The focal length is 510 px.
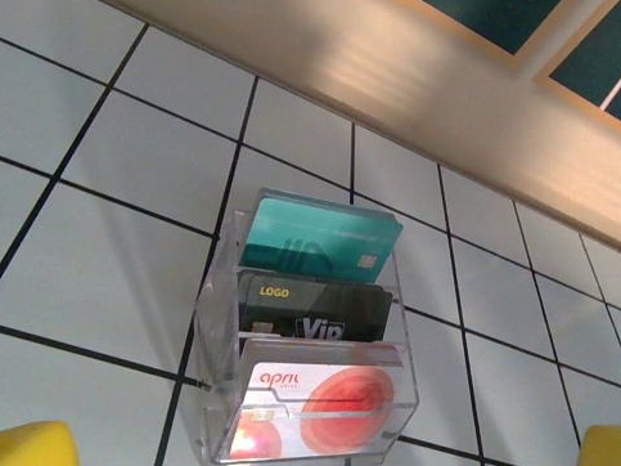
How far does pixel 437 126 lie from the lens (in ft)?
1.75

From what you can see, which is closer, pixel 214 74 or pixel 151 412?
pixel 151 412

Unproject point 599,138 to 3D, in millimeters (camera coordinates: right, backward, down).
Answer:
(306, -535, -100)

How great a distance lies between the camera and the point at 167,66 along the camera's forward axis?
417mm

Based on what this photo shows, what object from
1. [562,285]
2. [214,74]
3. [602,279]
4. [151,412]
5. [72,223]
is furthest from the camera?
[602,279]

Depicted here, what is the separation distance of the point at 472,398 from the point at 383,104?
0.30 metres

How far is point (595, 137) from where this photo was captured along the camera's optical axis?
0.53 metres

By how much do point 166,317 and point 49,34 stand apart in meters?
0.24

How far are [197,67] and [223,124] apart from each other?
6.7cm

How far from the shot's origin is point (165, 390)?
0.25 meters

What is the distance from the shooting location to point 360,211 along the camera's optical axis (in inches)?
11.13

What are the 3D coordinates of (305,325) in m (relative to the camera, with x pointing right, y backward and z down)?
(-0.003, -0.261, 0.048)

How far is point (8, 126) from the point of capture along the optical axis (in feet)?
1.01

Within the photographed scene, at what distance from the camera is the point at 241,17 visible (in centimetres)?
46.9

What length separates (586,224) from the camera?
2.009 feet

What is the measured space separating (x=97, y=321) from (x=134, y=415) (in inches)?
2.09

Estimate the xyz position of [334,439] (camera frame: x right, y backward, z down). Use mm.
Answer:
(13, -255, 106)

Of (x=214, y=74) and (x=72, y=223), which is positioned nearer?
(x=72, y=223)

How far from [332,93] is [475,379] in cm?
30.6

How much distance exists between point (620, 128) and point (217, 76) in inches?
16.12

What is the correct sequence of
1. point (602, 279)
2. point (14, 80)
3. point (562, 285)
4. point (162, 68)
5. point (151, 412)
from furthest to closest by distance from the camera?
point (602, 279) → point (562, 285) → point (162, 68) → point (14, 80) → point (151, 412)

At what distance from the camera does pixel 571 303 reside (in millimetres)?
479

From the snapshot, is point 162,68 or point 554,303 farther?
point 554,303
